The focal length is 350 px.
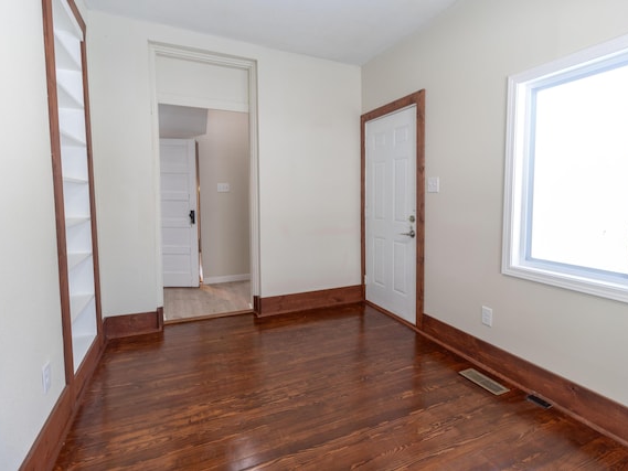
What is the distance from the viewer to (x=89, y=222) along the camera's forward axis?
273 cm

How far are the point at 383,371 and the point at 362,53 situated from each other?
3.02 m

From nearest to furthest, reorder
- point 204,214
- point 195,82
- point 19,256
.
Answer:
point 19,256
point 195,82
point 204,214

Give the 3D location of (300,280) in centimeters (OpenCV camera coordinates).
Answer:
(-14, 49, 385)

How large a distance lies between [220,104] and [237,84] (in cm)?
29

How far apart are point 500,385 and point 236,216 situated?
12.9 feet

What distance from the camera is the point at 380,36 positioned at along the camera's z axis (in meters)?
3.20

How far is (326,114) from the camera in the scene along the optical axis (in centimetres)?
382

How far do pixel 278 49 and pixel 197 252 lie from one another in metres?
2.71

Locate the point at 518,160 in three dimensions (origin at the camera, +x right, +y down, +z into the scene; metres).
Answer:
(1.32, -0.49, 2.24)

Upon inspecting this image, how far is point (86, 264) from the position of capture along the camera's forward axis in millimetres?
2702

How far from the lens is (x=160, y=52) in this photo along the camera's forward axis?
10.5 ft

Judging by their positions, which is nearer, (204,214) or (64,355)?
(64,355)

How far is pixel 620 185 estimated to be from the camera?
1799 mm

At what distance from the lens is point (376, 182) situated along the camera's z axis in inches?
148

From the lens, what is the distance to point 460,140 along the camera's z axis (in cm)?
264

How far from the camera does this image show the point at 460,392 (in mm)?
2169

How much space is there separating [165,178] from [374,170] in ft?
9.06

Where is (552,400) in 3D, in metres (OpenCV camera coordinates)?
(1.40, 0.97, 2.03)

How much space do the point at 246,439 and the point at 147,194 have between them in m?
2.25

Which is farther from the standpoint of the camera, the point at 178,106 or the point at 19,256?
the point at 178,106

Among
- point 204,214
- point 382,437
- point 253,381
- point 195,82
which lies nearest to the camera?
point 382,437

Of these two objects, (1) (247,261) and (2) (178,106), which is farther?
(1) (247,261)
